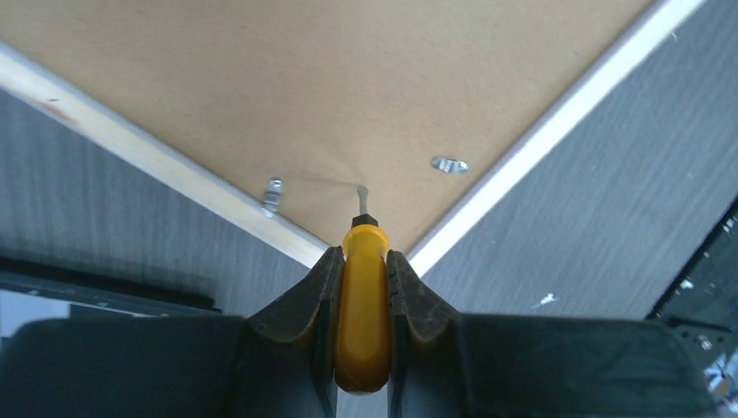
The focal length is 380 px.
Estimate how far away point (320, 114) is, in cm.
20.1
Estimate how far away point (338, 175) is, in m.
0.22
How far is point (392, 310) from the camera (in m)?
0.08
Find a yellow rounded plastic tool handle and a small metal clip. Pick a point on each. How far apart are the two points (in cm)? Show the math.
Yellow rounded plastic tool handle: at (362, 300), depth ≈ 9.2 cm
Small metal clip: at (449, 165), depth ≈ 22.3 cm
Difference in the image plane ≈ 6.9 cm
Depth difference = 22.3 - 9.2 = 13.1 cm
Straight-line distance = √(difference in the image plane² + depth difference²) = √(6.9² + 13.1²) = 14.8 cm
